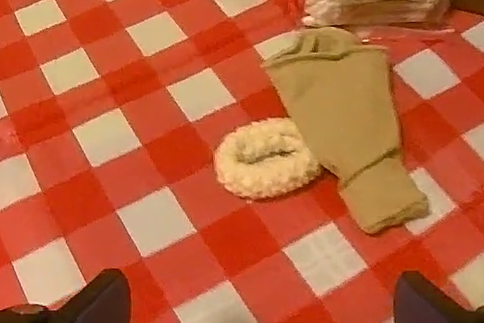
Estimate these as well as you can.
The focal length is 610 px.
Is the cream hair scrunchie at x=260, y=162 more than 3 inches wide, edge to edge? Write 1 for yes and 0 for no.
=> 0
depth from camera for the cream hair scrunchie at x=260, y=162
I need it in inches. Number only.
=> 11.0
